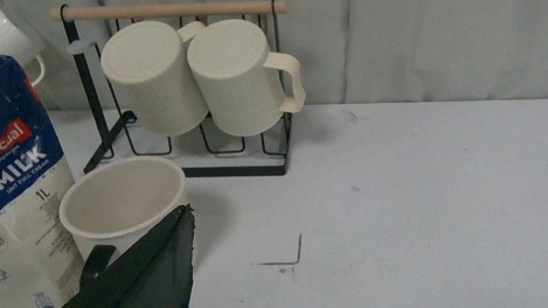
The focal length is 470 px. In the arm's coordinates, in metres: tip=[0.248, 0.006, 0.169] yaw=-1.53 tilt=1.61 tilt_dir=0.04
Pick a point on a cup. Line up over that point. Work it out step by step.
Cup: at (236, 69)
Spot straight below the gripper: below the image
Gap right in the image ≈ -0.091 m
Gap up in the image ≈ 0.304 m
Image right, in the arm's axes = (cos(yaw), sin(yaw)) = (cos(-1.53), sin(-1.53)) = (0.041, -0.999)
Image up, in the arm's axes = (-sin(yaw), cos(yaw)) = (0.999, 0.041)
Move = gap right × image right + gap up × image up = -0.091 × (0.041, -0.999) + 0.304 × (0.999, 0.041) = (0.300, 0.103) m
New position = tip + move = (0.248, 0.006) + (0.300, 0.103) = (0.548, 0.109) m
Length of the move = √(0.300² + 0.103²) = 0.317 m
Lined up already (within 0.02 m)? 0.317 ≥ 0.02, so no
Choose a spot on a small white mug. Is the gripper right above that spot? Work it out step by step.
Small white mug: at (111, 208)
Spot straight below the gripper: below the image
Gap right in the image ≈ -0.202 m
Gap up in the image ≈ 0.238 m
Image right, in the arm's axes = (cos(yaw), sin(yaw)) = (cos(-1.53), sin(-1.53)) = (0.041, -0.999)
Image up, in the arm's axes = (-sin(yaw), cos(yaw)) = (0.999, 0.041)
Move = gap right × image right + gap up × image up = -0.202 × (0.041, -0.999) + 0.238 × (0.999, 0.041) = (0.229, 0.212) m
New position = tip + move = (0.248, 0.006) + (0.229, 0.212) = (0.477, 0.218) m
Length of the move = √(0.229² + 0.212²) = 0.312 m
Lined up (within 0.02 m)? 0.312 ≥ 0.02, so no
